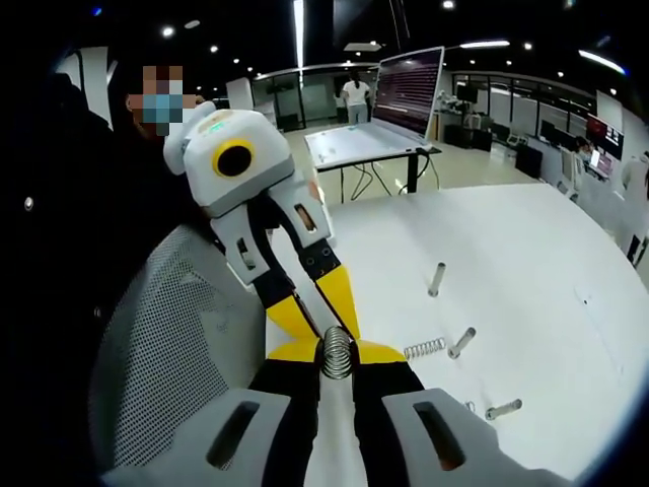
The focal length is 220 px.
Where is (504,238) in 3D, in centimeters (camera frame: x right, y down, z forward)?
(37.7, -2.0, 36.3)

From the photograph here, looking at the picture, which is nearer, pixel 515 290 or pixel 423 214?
pixel 515 290

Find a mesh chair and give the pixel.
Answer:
(161,335)

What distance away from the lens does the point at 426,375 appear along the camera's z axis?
0.20 m

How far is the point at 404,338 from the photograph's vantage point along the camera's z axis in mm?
249

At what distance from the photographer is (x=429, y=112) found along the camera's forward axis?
352mm

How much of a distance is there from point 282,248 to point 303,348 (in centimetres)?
34.3

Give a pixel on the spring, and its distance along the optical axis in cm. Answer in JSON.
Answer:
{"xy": [337, 352], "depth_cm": 10.7}

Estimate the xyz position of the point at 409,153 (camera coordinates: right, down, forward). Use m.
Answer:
(0.162, -0.200, 0.405)

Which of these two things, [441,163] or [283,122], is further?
[283,122]

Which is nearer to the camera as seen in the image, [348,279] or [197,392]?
[348,279]

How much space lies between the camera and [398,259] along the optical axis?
36.3 centimetres

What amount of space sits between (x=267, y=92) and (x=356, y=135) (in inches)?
238.69

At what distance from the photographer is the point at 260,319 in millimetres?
302

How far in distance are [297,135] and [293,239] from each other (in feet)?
18.82

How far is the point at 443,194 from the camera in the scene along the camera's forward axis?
20.98 inches

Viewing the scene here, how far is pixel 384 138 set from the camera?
47.4 centimetres

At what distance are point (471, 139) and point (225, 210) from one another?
17.398ft

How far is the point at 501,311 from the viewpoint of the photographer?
0.24 meters
